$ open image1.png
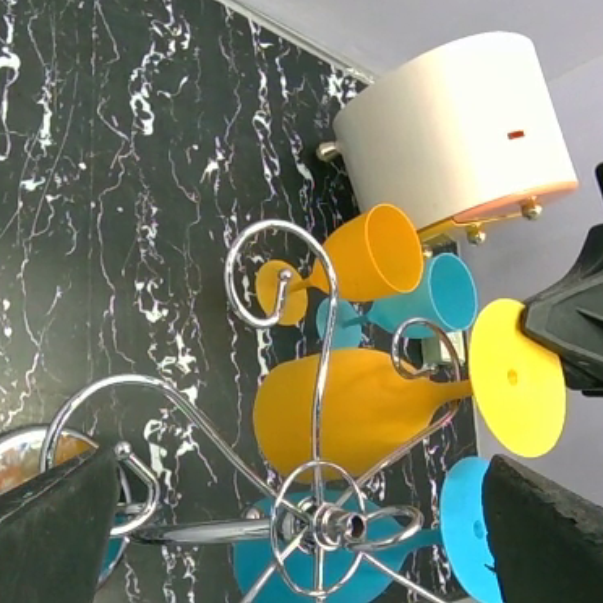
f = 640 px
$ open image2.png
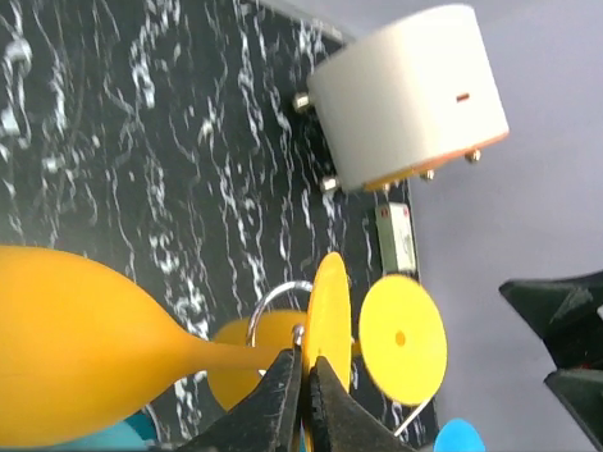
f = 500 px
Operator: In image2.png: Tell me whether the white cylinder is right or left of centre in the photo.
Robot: right
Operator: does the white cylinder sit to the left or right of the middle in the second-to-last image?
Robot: right
